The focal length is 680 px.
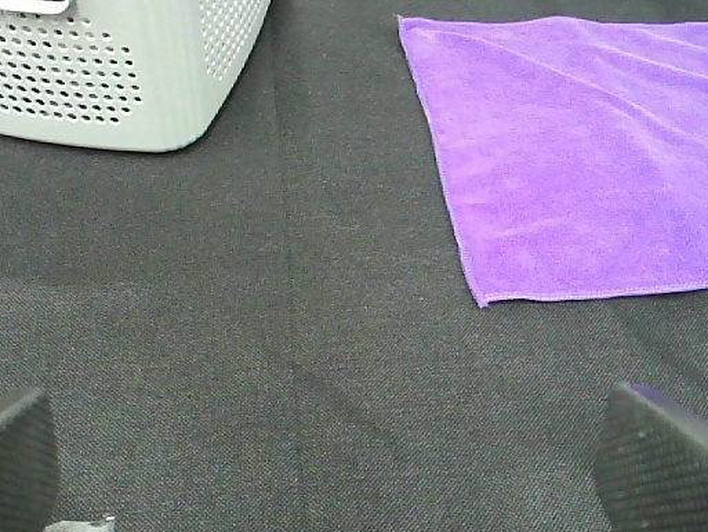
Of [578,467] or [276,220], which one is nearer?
[578,467]

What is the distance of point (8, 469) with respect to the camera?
0.334 feet

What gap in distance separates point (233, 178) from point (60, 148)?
0.135m

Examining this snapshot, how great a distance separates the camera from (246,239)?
0.465 meters

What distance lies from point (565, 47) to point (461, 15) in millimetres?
101

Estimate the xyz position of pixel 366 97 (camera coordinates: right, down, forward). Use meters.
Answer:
(0.010, -0.141, 0.568)

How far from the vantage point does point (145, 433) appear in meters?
0.375

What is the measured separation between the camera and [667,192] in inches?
20.29

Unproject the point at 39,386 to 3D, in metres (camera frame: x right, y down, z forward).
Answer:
(-0.180, 0.069, 0.388)

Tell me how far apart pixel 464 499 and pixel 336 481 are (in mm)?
68

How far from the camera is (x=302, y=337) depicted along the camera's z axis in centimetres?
41.9

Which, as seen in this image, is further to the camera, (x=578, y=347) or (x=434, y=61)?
(x=434, y=61)

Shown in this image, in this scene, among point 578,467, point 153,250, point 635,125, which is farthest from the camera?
point 635,125

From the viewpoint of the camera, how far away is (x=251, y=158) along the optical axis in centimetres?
51.4

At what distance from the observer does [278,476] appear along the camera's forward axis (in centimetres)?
36.5

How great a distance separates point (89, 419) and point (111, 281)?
9.6cm

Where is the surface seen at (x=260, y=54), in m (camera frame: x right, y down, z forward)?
(-0.083, -0.186, 0.595)

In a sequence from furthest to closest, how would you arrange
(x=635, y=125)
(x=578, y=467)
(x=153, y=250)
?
(x=635, y=125) > (x=153, y=250) > (x=578, y=467)

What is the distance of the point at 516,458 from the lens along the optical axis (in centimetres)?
38.1

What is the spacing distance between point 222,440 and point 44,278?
165 mm

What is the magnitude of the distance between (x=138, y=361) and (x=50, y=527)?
99 mm

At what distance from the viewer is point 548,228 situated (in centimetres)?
48.9
